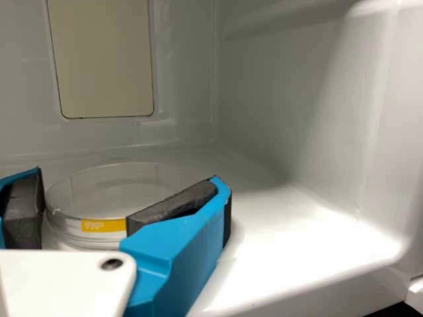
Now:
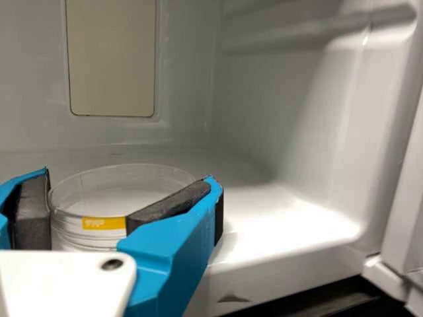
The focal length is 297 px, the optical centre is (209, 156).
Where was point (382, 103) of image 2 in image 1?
out of view
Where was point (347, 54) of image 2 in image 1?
[377, 18]
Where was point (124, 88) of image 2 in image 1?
[118, 85]
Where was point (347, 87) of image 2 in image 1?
[379, 62]
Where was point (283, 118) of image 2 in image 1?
[297, 108]
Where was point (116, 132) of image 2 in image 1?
[113, 134]
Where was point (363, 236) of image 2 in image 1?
[406, 254]
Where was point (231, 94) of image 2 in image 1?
[237, 84]
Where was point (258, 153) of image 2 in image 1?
[270, 151]
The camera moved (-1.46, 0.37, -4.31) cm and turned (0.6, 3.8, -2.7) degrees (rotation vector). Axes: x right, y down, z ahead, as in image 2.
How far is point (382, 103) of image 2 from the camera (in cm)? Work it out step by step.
Same point in image 1: out of view, so can't triangulate
Depth by eye: about 18.6 cm
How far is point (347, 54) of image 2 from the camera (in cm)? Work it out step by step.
Same point in image 1: (377, 18)
Lens distortion: small
With the camera's turn undone = (377, 18) rotated by (-0.6, -3.8, 2.7) degrees = (357, 34)
Shift in y = 34 - 54 = -20 px
Pixels from centre = 34 - 156 = -122 px
Depth = (focal length * move down - pixels from centre * move ahead) / shift = (297 * 0.37 - (-122) * (-4.31)) / (-20) = (109.89 - 525.82) / (-20) = -415.93 / (-20) = 20.8 cm
